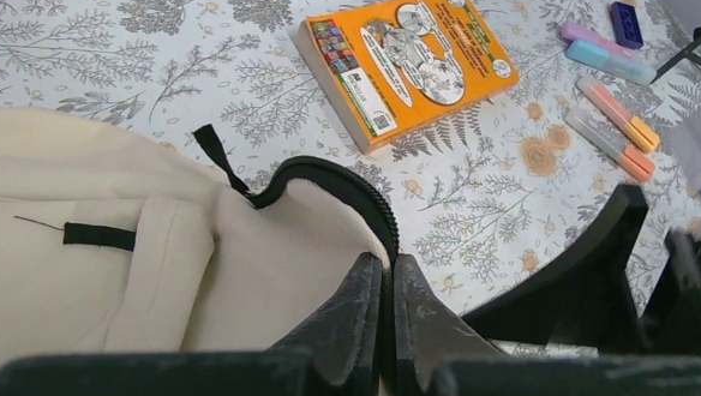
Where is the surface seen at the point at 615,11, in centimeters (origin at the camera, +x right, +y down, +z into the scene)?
(34.5, -24.3, 64.0)

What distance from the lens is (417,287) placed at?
0.112m

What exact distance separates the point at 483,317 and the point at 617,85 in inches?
18.29

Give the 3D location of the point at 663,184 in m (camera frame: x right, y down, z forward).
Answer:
(0.360, -0.016, 0.562)

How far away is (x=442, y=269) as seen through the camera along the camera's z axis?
1.479 feet

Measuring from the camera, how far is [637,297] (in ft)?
1.630

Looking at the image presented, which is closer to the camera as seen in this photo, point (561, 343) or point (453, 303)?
point (561, 343)

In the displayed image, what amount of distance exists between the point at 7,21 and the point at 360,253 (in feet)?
1.392

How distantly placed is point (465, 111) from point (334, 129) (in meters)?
0.143

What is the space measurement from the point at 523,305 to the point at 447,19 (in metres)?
0.362

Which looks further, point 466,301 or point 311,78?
point 311,78

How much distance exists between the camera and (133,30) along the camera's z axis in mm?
456

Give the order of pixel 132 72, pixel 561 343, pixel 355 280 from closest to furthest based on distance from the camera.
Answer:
pixel 355 280 → pixel 561 343 → pixel 132 72

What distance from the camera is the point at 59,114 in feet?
1.271

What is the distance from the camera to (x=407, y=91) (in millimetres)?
482

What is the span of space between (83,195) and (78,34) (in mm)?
153

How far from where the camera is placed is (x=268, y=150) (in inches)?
17.64

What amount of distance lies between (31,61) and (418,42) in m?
0.329

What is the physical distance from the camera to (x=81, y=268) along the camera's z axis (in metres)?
0.359

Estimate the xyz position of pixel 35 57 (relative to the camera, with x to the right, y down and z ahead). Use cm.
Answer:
(-24.6, -11.1, 42.5)

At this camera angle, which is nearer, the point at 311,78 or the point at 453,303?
the point at 453,303

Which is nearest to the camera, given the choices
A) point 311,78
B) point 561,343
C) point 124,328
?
point 561,343

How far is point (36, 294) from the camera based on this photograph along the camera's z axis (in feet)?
1.145
